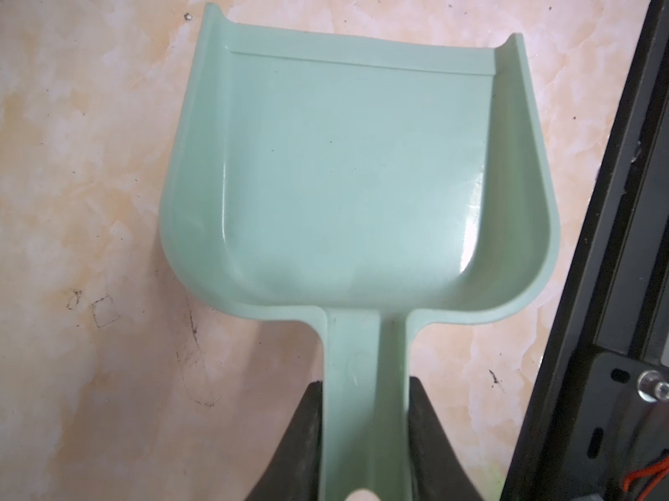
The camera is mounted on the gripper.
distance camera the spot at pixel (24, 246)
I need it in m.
0.151
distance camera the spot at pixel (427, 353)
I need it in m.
0.149
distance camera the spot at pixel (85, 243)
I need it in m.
0.150
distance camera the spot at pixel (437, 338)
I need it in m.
0.149
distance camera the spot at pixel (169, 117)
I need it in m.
0.146
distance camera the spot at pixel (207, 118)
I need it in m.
0.119
